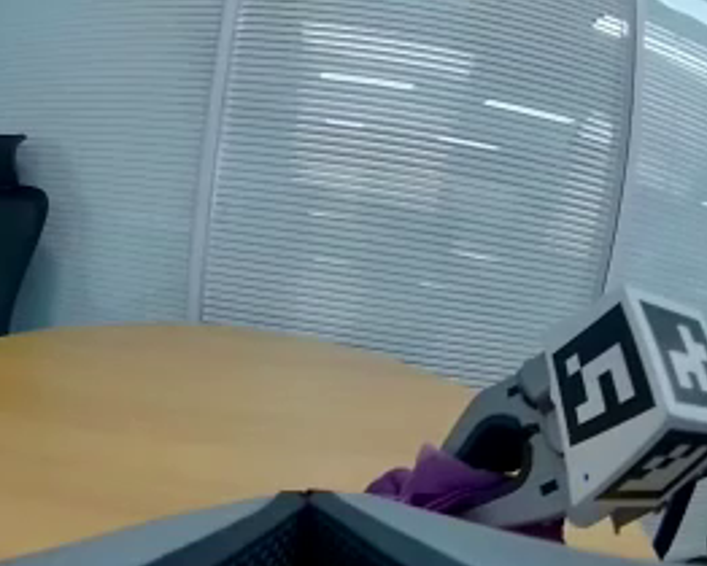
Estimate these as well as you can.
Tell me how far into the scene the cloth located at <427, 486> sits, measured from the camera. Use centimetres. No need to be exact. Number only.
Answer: 25
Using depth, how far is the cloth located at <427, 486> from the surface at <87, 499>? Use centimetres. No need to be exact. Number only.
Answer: 31
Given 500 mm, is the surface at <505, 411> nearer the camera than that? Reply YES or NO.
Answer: YES
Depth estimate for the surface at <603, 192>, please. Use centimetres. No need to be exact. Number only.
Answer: 107
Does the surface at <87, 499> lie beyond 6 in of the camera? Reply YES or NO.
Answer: YES
